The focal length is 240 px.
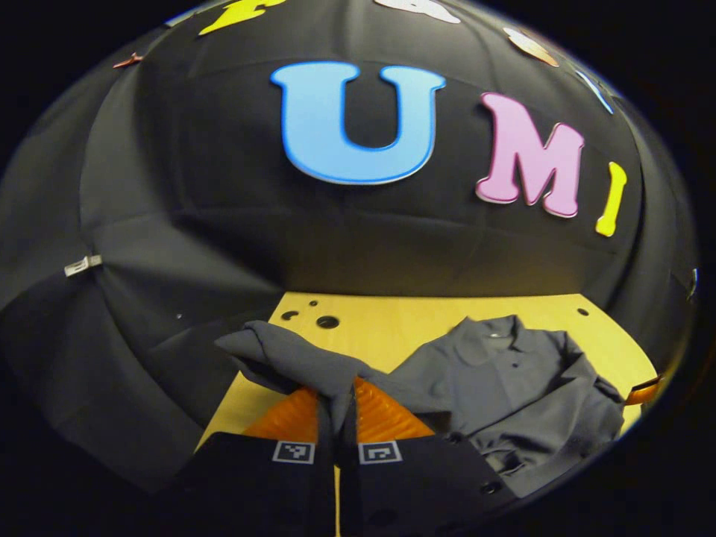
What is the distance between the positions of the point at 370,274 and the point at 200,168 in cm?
49.7

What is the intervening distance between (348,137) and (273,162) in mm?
154

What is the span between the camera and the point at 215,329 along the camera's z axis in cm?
56.4

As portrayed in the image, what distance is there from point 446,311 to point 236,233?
574mm

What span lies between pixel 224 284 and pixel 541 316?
0.911 meters

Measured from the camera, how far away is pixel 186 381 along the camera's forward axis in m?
0.455

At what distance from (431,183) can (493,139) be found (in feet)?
0.635

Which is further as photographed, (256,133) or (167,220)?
(167,220)

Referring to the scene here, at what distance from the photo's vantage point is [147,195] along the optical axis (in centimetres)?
36.9

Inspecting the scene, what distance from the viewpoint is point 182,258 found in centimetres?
47.3

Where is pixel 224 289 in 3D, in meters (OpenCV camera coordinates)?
(-0.354, 0.061, 0.561)

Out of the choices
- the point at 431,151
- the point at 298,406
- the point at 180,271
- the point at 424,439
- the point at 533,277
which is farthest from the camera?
the point at 533,277

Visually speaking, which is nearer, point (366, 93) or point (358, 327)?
point (366, 93)

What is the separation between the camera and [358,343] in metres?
0.475

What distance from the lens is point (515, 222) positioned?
48.3cm

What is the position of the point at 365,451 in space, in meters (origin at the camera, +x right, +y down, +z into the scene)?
(0.005, 0.075, 0.062)

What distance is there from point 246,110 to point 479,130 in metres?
0.463

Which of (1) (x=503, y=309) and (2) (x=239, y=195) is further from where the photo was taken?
(1) (x=503, y=309)

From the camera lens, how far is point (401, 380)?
0.372 metres

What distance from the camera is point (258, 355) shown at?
14.5 centimetres

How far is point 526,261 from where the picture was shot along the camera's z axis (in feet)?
1.807

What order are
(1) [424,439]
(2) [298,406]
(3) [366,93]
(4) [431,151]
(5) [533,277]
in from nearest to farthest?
(1) [424,439], (2) [298,406], (3) [366,93], (4) [431,151], (5) [533,277]

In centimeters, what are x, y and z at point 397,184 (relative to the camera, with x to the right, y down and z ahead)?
(8.1, -18.8, 44.2)
